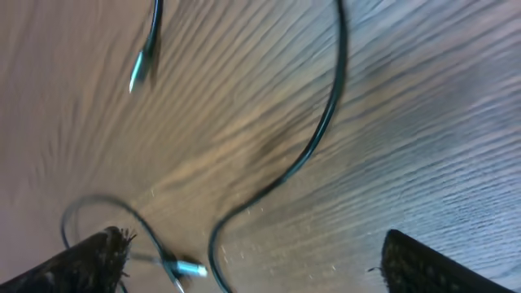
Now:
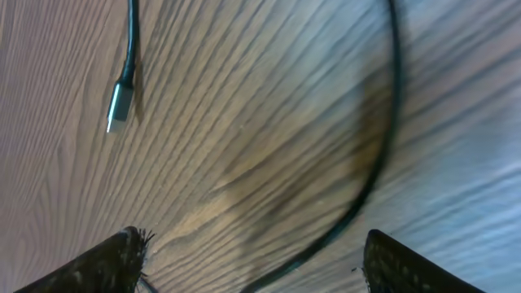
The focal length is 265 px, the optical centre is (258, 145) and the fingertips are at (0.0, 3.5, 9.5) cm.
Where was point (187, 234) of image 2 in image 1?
[181, 179]
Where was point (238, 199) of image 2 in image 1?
[225, 152]
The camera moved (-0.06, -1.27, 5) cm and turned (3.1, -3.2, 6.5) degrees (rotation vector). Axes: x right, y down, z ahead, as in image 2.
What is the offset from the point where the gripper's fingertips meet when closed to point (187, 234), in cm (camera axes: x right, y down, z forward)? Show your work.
Match in image 1: (181, 179)
Lens distortion: small
Corrected for the turn = (181, 179) rotated by (-3.1, 3.2, -6.5) degrees = (201, 201)
Disparity in y = 201 − 234 = -33 px
Pixels from centre = 201 − 145 = 56 px
Depth = (focal length × move down − pixels from centre × move ahead) ÷ disparity = (265 × (-1.27) − 56 × 5) ÷ (-33) = (-336.55 − 280) ÷ (-33) = -616.55 ÷ (-33) = 18.7 cm
Right of the camera = (x − centre x) × depth ÷ focal length = (187 − 258) × 18.7 ÷ 265 = -5.0 cm
Down from the camera = (y − centre y) × depth ÷ focal length = (234 − 145) × 18.7 ÷ 265 = 6.3 cm
From the fingertips = (right, down, depth) − fingertips = (-5.0, 6.3, 18.7) − (0.0, 3.5, 9.5) = (-5.0, 2.8, 9.2) cm
If I closed now, would that point be between the fingertips? no
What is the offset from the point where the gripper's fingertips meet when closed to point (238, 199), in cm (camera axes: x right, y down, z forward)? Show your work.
Match in image 1: (225, 152)
Lens distortion: small
Corrected for the turn = (225, 152) rotated by (-3.1, 3.2, -6.5) degrees = (242, 169)
Disparity in y = 169 − 199 = -30 px
Pixels from centre = 169 − 145 = 24 px
Depth = (focal length × move down − pixels from centre × move ahead) ÷ disparity = (265 × (-1.27) − 24 × 5) ÷ (-30) = (-336.55 − 120) ÷ (-30) = -456.55 ÷ (-30) = 15.2 cm
Right of the camera = (x − centre x) × depth ÷ focal length = (238 − 258) × 15.2 ÷ 265 = -1.1 cm
Down from the camera = (y − centre y) × depth ÷ focal length = (199 − 145) × 15.2 ÷ 265 = 3.1 cm
From the fingertips = (right, down, depth) − fingertips = (-1.1, 3.1, 15.2) − (0.0, 3.5, 9.5) = (-1.1, -0.4, 5.7) cm
If I closed now, would that point be between the fingertips? no
